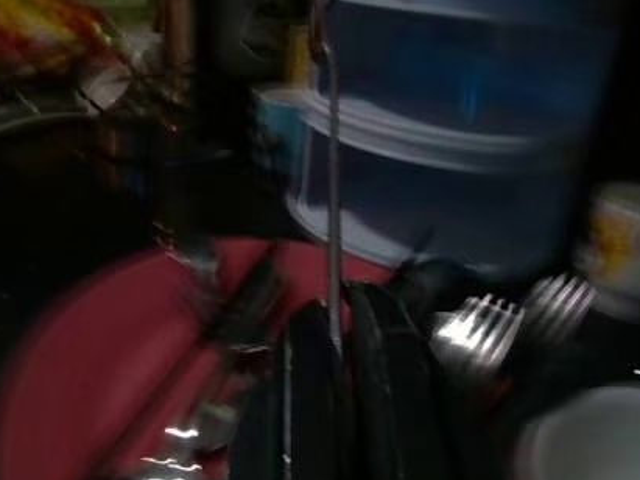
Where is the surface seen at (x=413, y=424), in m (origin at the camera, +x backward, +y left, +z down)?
(-0.074, -0.011, 0.021)

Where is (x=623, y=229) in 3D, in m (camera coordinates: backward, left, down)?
(-0.460, -0.217, -0.008)

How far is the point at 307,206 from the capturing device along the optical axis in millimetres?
510

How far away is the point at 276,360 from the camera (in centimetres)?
8.1

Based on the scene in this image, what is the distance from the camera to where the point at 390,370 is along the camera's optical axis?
0.080m

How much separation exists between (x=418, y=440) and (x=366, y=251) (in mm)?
396

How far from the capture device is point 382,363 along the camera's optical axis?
0.081 metres

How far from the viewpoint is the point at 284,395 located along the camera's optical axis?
0.076m

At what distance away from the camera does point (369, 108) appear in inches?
17.43

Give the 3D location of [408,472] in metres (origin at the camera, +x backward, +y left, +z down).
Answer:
(-0.070, -0.010, 0.025)

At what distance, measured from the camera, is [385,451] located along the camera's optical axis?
0.240 feet

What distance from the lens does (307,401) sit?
0.248ft

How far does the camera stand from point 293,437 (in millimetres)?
71
